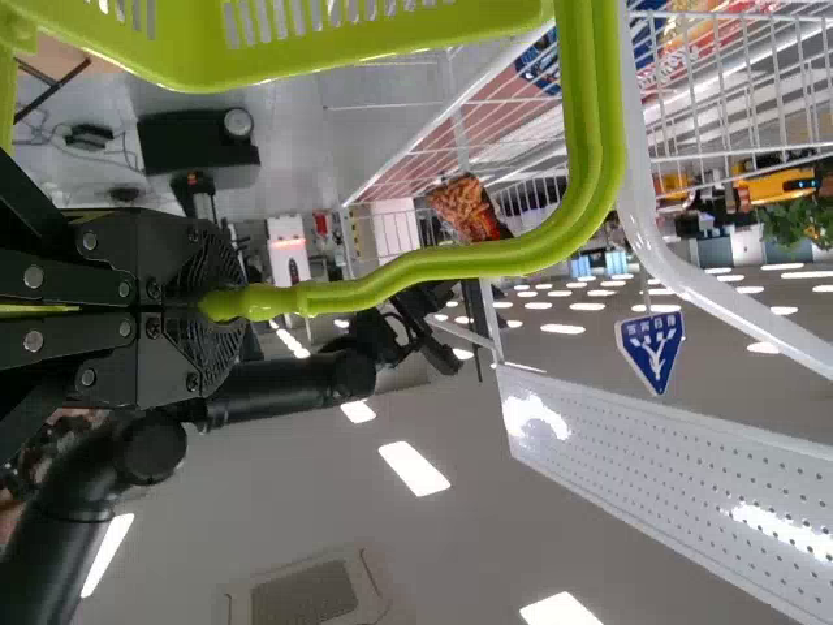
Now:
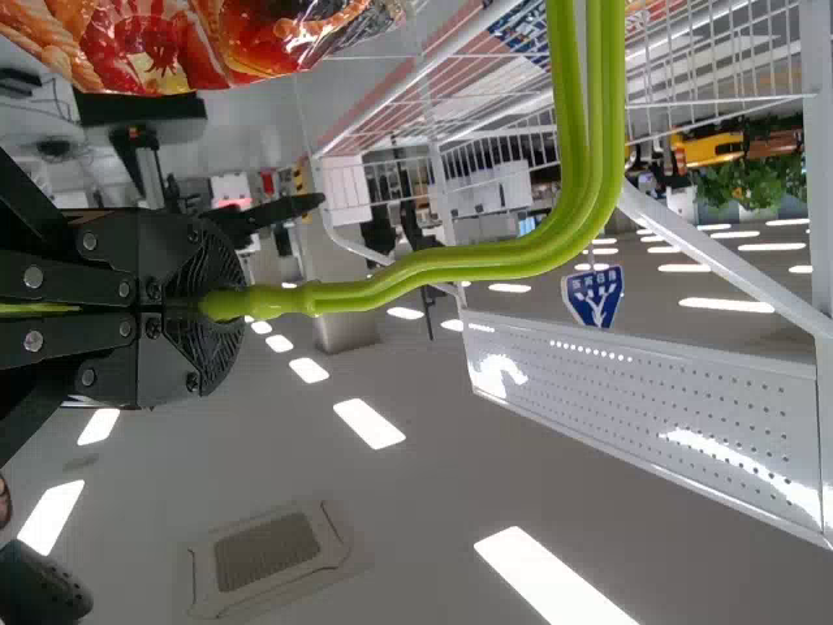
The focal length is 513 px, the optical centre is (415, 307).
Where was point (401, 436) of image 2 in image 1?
[446, 484]
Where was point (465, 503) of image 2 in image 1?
[511, 560]
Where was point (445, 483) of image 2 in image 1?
[490, 537]
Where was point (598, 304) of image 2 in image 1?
[655, 350]
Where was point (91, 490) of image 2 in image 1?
[140, 525]
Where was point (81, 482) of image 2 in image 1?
[131, 516]
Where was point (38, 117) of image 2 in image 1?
[109, 168]
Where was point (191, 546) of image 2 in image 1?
[229, 589]
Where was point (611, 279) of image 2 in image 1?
[669, 324]
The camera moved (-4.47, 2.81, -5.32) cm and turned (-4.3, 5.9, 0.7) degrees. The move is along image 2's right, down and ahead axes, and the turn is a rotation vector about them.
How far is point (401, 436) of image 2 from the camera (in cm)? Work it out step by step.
Same point in image 1: (446, 484)
Lens distortion: small
With the camera's turn undone = (446, 484) rotated by (4.3, -5.9, -0.7) degrees = (395, 442)
Shift in x = 395 - 401 = -6 px, too small to triangulate
Estimated depth ~ 409.1 cm
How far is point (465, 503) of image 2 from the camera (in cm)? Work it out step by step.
Same point in image 1: (511, 560)
Lens distortion: small
With the camera's turn undone = (511, 560) rotated by (4.3, -5.9, -0.7) degrees = (458, 510)
Shift in x = 458 - 465 = -7 px, too small to triangulate
Estimated depth ~ 304.7 cm
